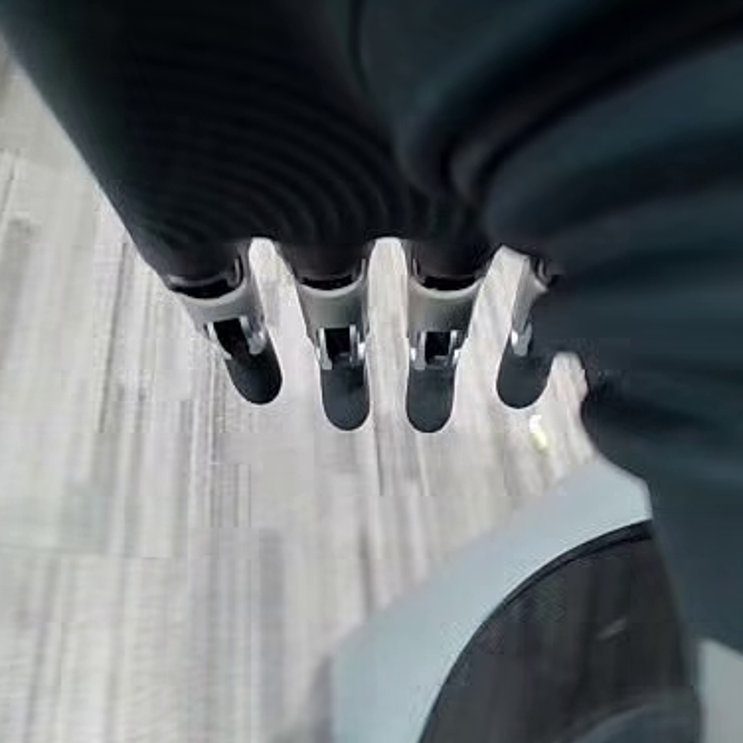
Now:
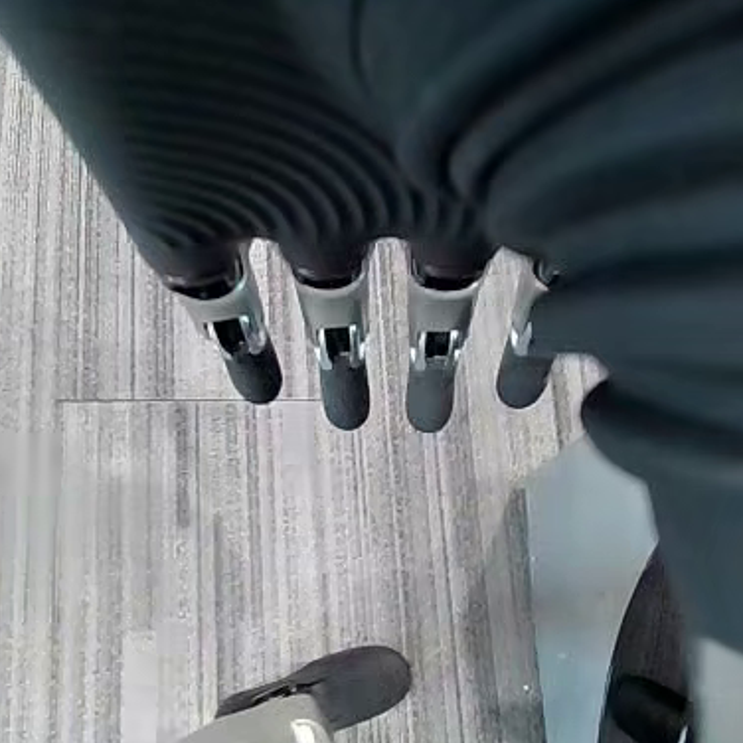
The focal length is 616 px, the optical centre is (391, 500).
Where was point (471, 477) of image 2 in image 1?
[286, 637]
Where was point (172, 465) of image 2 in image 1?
out of view
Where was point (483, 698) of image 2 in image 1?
out of view
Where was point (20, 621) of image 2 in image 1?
out of view
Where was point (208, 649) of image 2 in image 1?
out of view
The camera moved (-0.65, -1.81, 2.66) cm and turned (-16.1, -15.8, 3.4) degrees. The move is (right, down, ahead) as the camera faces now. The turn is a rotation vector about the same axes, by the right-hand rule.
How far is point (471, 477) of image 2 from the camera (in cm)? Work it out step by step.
Same point in image 1: (286, 637)
Lens distortion: small
Corrected for the turn = (286, 637) rotated by (16.1, 15.8, -3.4) degrees = (462, 461)
Disparity in y = 461 - 477 = -16 px
Pixels from centre = 461 - 500 = -39 px
Depth = (focal length · move down - pixels from centre · move ahead) / disparity = (616 · (-1.81) - (-39) · 2.66) / (-16) = (-1114.96 - (-103.74)) / (-16) = -1011.22 / (-16) = 63.2 cm
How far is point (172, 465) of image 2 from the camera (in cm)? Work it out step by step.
Same point in image 1: out of view, so can't triangulate
Estimated depth ≈ 59.2 cm
